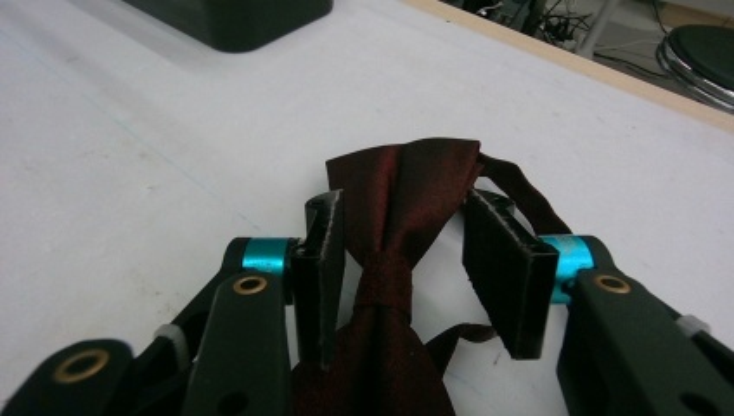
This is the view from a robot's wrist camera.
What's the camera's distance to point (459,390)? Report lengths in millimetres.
108 millimetres

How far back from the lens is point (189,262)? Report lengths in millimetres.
127 millimetres

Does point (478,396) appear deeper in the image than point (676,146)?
nope

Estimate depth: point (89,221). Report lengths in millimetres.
135 millimetres

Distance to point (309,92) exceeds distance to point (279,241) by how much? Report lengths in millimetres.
116 millimetres

